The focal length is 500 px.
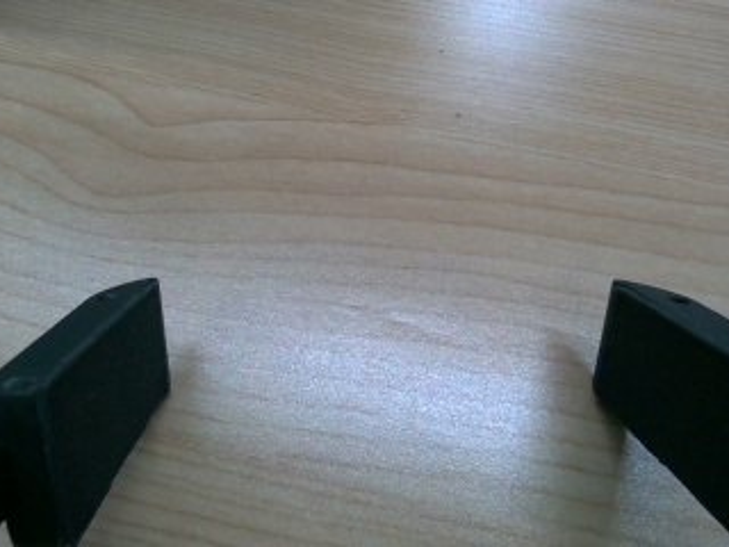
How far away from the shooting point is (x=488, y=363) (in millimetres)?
104

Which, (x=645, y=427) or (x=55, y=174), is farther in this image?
(x=55, y=174)

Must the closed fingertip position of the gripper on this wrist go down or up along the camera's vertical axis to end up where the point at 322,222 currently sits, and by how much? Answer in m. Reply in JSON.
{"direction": "up", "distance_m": 0.019}

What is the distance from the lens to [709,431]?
2.72 inches

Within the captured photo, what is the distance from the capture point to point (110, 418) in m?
0.067

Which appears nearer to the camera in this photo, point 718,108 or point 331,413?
point 331,413

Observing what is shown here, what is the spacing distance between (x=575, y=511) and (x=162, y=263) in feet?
0.319

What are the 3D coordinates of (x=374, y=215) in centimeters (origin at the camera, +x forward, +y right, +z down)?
(11.9, 0.2, -1.4)

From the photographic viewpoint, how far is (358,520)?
0.289ft

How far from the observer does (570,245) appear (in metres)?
0.118

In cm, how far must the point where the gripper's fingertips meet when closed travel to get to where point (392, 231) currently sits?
1.8

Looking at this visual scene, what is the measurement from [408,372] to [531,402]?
0.081ft

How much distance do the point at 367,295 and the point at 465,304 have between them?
21 mm

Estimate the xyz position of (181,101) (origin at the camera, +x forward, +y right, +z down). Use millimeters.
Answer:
(134, -51, -48)

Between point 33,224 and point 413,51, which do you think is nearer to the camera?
point 33,224

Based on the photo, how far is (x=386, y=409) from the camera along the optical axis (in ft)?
0.322

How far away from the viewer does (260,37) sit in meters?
0.148

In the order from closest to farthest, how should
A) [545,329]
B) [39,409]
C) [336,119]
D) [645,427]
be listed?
[39,409] < [645,427] < [545,329] < [336,119]

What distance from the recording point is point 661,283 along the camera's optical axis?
115mm

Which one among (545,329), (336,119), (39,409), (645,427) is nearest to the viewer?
(39,409)

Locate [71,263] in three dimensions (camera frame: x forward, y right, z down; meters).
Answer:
(0.109, -0.067, -0.002)

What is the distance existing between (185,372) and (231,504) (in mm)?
27

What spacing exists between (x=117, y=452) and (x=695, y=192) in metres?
0.139

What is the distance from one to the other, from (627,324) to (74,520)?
0.085 m

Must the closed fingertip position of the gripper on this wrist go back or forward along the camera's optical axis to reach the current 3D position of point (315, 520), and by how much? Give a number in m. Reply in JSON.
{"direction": "back", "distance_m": 0.025}

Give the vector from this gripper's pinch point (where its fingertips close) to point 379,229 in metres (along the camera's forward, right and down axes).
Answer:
(0.005, 0.001, -0.017)

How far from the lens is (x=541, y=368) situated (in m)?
0.104
